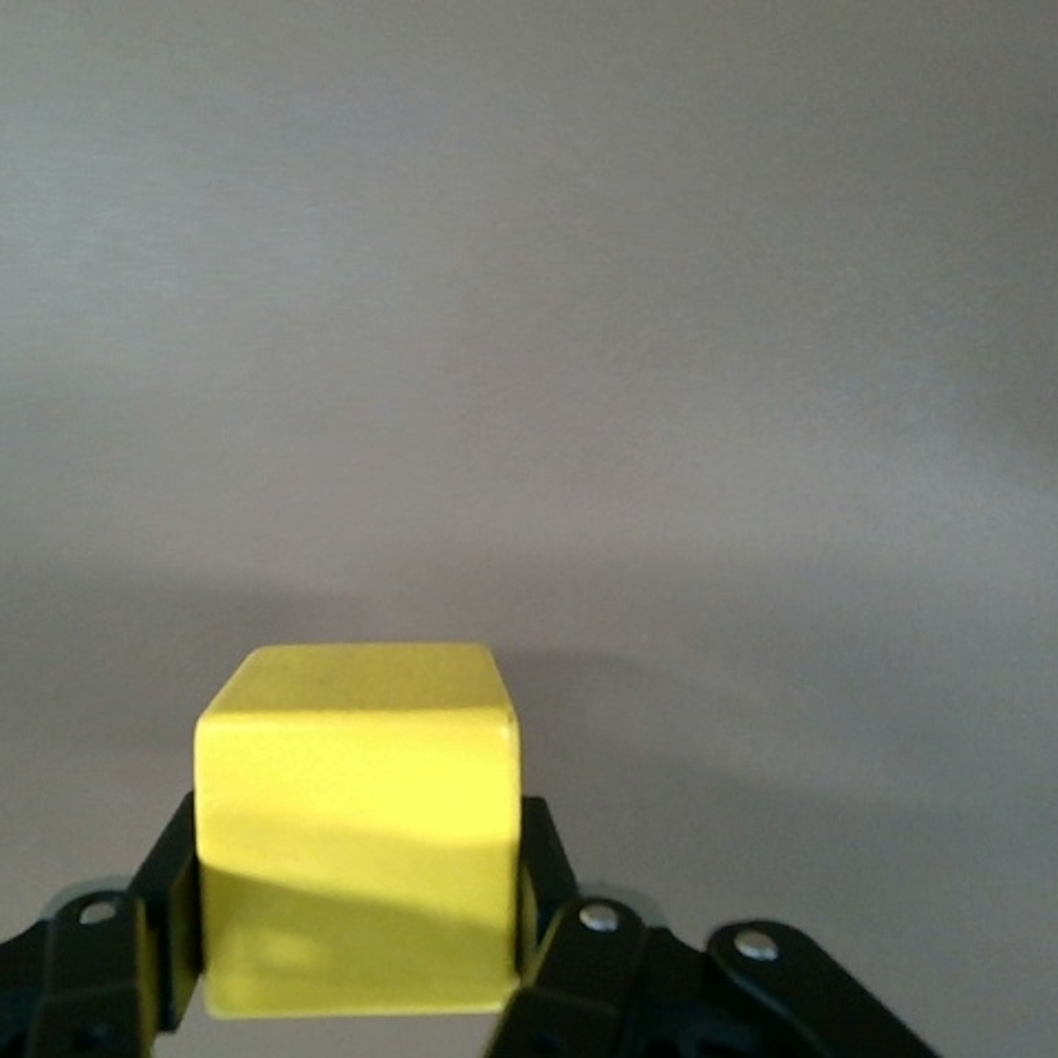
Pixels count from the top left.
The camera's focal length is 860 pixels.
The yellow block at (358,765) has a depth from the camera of 13 centimeters.
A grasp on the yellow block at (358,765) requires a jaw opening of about 5 centimeters.
